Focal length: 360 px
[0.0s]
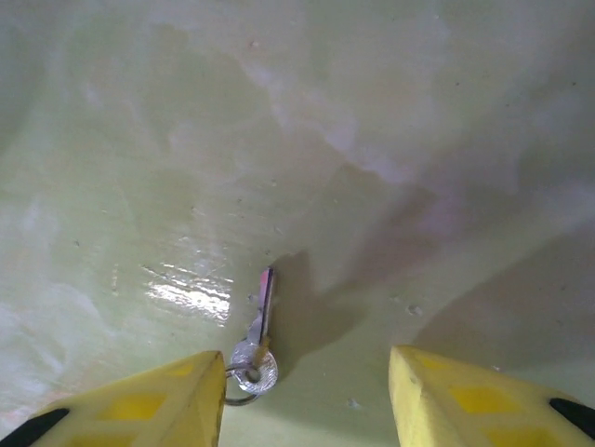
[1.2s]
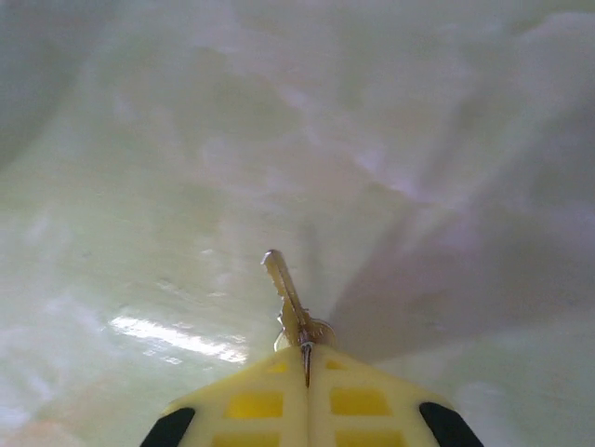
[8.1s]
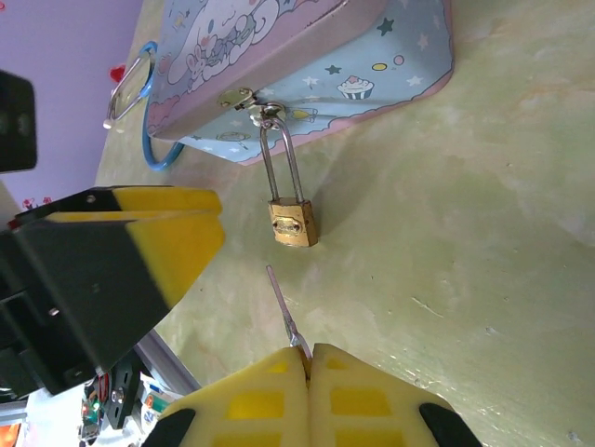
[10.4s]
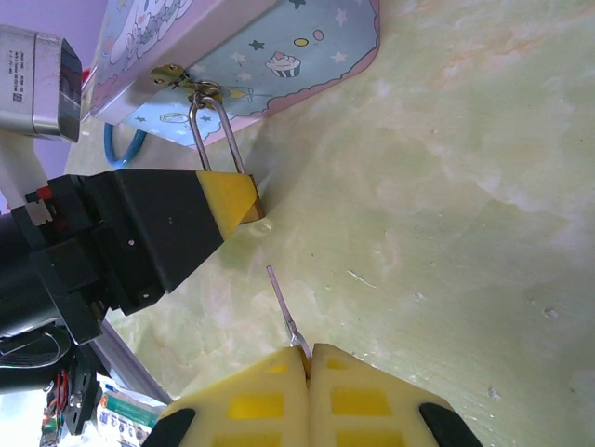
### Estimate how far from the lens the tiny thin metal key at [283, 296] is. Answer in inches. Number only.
7.4

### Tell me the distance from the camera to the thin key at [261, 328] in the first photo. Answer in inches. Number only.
3.9

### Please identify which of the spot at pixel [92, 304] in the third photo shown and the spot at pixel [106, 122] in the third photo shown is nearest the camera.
spot at pixel [92, 304] in the third photo shown

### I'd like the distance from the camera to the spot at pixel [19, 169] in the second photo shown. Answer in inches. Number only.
4.3

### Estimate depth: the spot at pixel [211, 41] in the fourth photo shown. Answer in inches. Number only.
6.1

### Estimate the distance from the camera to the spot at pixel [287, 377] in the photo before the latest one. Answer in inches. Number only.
2.9

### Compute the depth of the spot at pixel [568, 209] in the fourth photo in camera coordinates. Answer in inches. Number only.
4.3

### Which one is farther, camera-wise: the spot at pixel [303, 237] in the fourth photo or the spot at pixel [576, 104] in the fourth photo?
spot at pixel [303, 237] in the fourth photo

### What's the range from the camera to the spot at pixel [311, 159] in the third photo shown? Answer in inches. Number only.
9.0

